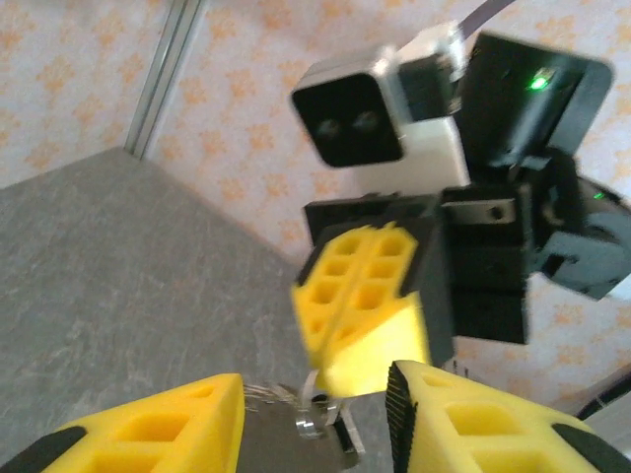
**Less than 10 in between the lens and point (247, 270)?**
No

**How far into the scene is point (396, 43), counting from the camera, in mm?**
576 mm

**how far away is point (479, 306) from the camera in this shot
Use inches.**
6.7 in

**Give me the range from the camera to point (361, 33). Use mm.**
581 mm

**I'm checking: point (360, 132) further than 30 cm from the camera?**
No

